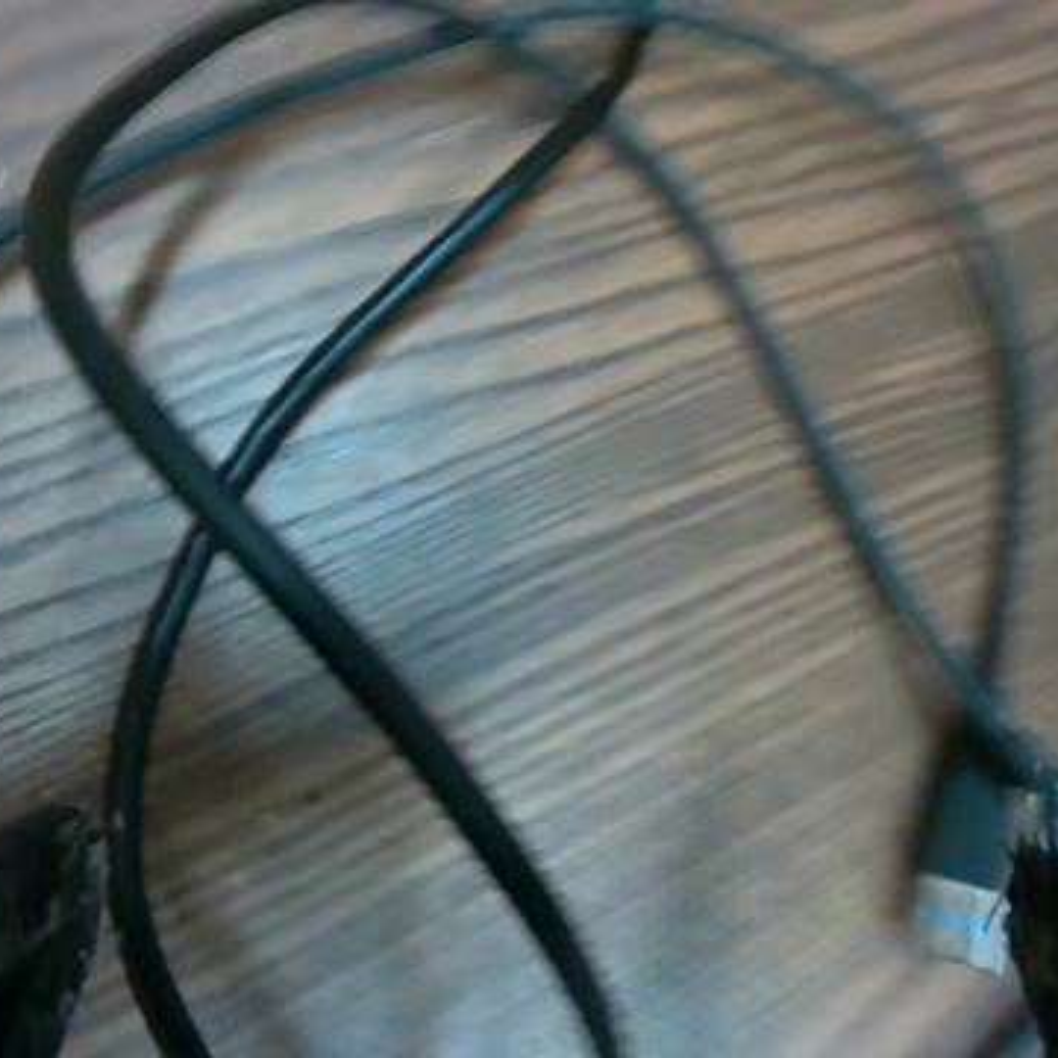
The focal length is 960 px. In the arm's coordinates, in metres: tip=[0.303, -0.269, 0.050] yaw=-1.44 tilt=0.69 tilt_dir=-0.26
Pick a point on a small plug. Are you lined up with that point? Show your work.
Small plug: at (965, 880)
Spot straight below the gripper: (451, 805)
Offset right in the image ≈ 0.090 m
Offset up in the image ≈ -0.014 m
Image right, in the arm's axes = (cos(yaw), sin(yaw)) = (cos(-1.44), sin(-1.44)) = (0.130, -0.991)
Image up, in the arm's axes = (-sin(yaw), cos(yaw)) = (0.991, 0.130)
Move = offset right × image right + offset up × image up = 0.090 × (0.130, -0.991) + (-0.014) × (0.991, 0.130) = (-0.002, -0.091) m
Goal = tip + move = (0.303, -0.269) + (-0.002, -0.091) = (0.301, -0.360) m
Length of the move = √((-0.002)² + (-0.091)²) = 0.091 m
Lined up (within 0.02 m)? 0.091 ≥ 0.02, so no
